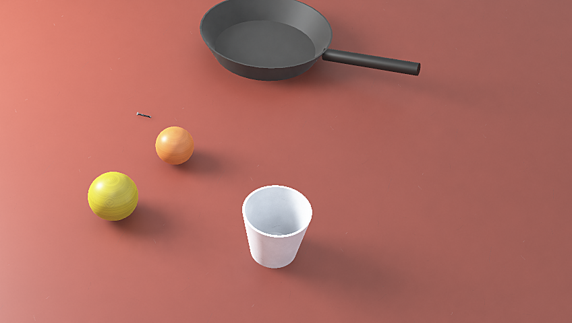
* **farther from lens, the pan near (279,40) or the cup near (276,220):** the pan
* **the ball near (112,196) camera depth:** 902 mm
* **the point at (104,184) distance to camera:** 906 mm
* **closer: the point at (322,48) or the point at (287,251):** the point at (287,251)
